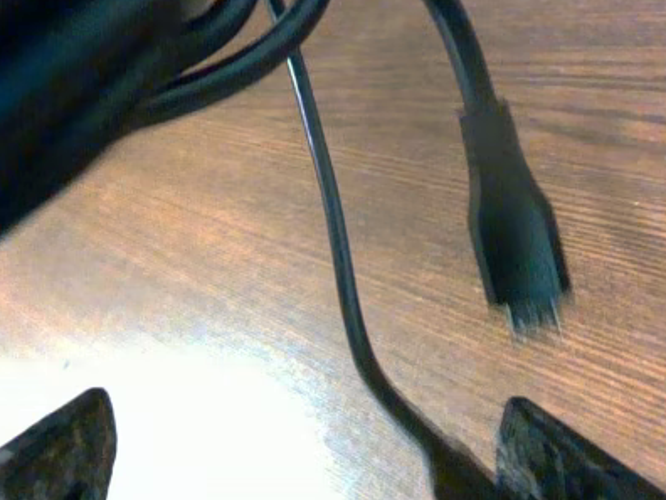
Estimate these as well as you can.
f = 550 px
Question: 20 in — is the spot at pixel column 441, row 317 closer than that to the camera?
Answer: Yes.

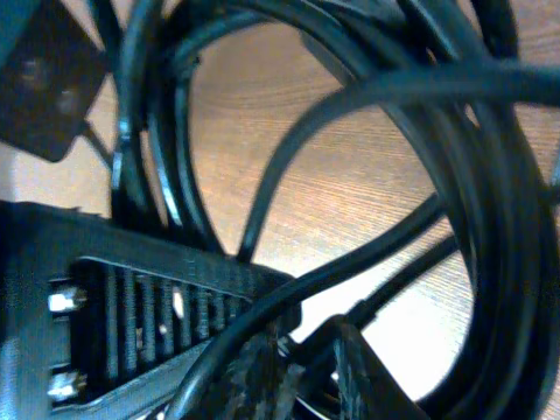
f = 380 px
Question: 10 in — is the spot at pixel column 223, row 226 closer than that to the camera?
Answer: No.

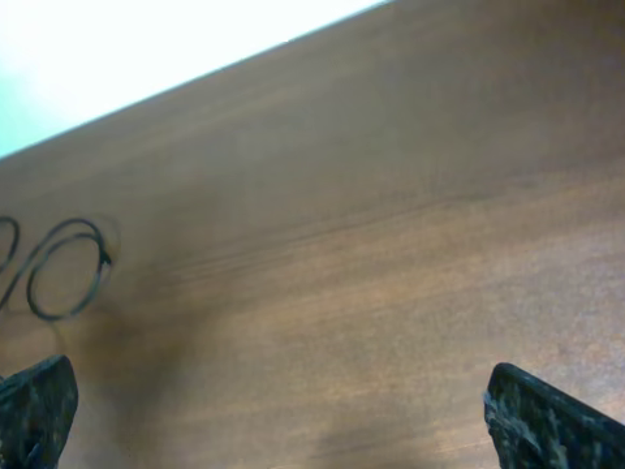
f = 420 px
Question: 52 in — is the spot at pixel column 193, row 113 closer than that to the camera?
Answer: Yes.

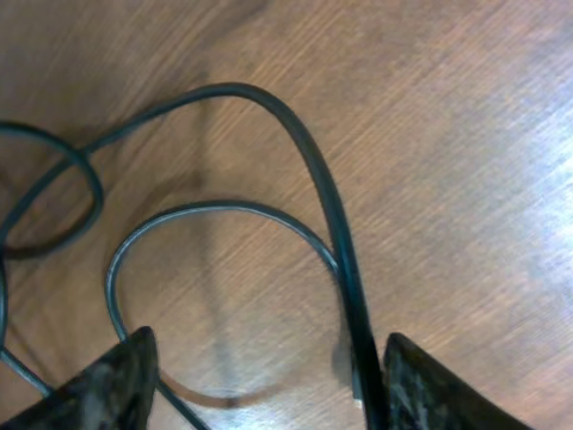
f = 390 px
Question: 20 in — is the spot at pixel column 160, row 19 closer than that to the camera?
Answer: Yes.

